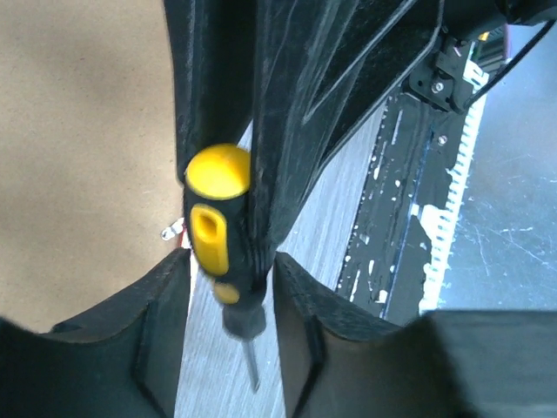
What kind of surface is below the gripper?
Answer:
A pale grey tabletop with a flat brown area on the left.
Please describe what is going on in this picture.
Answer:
A robot's black fingers are holding a black and yellow tool with a thin metal shaft pointing downward. Below it are a light surface, a brown area and a dark metal rail with a white toothed strip along it. Black gripper parts also fill the bottom corners of the view.
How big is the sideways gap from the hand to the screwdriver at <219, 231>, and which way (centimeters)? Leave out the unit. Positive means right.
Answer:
-0.2
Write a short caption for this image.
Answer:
Robot hand gripping a small hand tool
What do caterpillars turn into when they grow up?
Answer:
Caterpillars turn into butterflies or moths.
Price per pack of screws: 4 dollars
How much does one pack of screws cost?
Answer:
4 dollars
